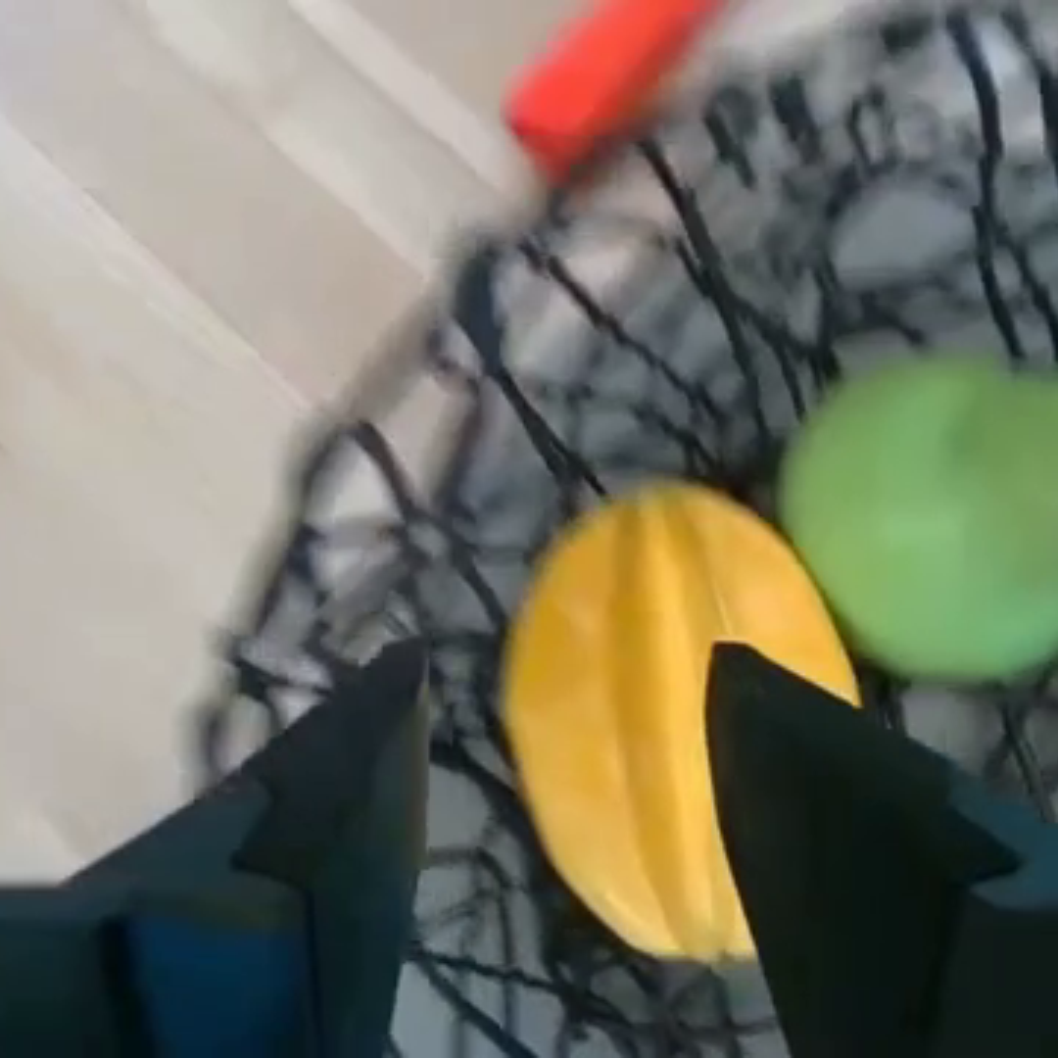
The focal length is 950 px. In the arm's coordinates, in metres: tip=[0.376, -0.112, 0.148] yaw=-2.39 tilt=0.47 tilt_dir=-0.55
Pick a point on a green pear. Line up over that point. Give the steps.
Green pear: pixel (994, 506)
Spot straight below the gripper: (582, 662)
Gap right in the image: about 0.079 m
Gap up in the image: about 0.030 m
Image right, in the arm's axes = (cos(yaw), sin(yaw)) = (cos(-2.39), sin(-2.39)) = (-0.731, -0.683)
Image up, in the arm's axes = (-sin(yaw), cos(yaw)) = (0.683, -0.731)
Move = gap right * image right + gap up * image up = 0.079 * (-0.731, -0.683) + 0.030 * (0.683, -0.731) = (-0.037, -0.076) m
Target = tip + move = (0.376, -0.112) + (-0.037, -0.076) = (0.339, -0.188) m
Length of the move = sqrt((-0.037)^2 + (-0.076)^2) = 0.085 m
Lined up before moving (within 0.02 m)? 0.085 >= 0.02, so no
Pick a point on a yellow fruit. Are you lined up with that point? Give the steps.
Yellow fruit: pixel (668, 706)
Spot straight below the gripper: (582, 662)
Gap right in the image: about 0.017 m
Gap up in the image: about -0.008 m
Image right, in the arm's axes = (cos(yaw), sin(yaw)) = (cos(-2.39), sin(-2.39)) = (-0.731, -0.683)
Image up, in the arm's axes = (-sin(yaw), cos(yaw)) = (0.683, -0.731)
Move = gap right * image right + gap up * image up = 0.017 * (-0.731, -0.683) + (-0.008) * (0.683, -0.731) = (-0.018, -0.006) m
Target = tip + move = (0.376, -0.112) + (-0.018, -0.006) = (0.358, -0.118) m
Length of the move = sqrt((-0.018)^2 + (-0.006)^2) = 0.019 m
Lined up (within 0.02 m)? 0.019 < 0.02, so yes
